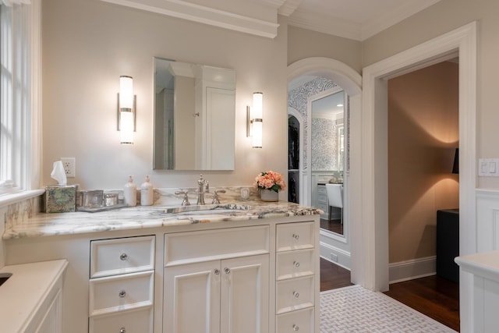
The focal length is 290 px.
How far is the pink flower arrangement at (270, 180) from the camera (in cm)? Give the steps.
Edges: (255, 179), (285, 184)
True size ≈ 23.3 cm
Size in the image = √((285 − 255)² + (184 − 179)²) = 30 px
Distance from the camera = focal length × true size / size in the image = 290 × 23.3 / 30 = 225.2 cm
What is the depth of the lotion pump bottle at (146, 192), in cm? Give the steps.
Edges: (147, 175), (147, 206)
True size ≈ 20.6 cm
Size in the image = 206 − 175 = 31 px
Distance from the camera = focal length × true size / size in the image = 290 × 20.6 / 31 = 192.7 cm
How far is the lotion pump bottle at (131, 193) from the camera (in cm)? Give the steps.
Edges: (130, 175), (130, 206)
True size ≈ 20.6 cm
Size in the image = 206 − 175 = 31 px
Distance from the camera = focal length × true size / size in the image = 290 × 20.6 / 31 = 192.7 cm
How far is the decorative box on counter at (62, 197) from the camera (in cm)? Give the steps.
Edges: (44, 199), (76, 199)
True size ≈ 18.9 cm
Size in the image = 76 − 44 = 32 px
Distance from the camera = focal length × true size / size in the image = 290 × 18.9 / 32 = 171.3 cm
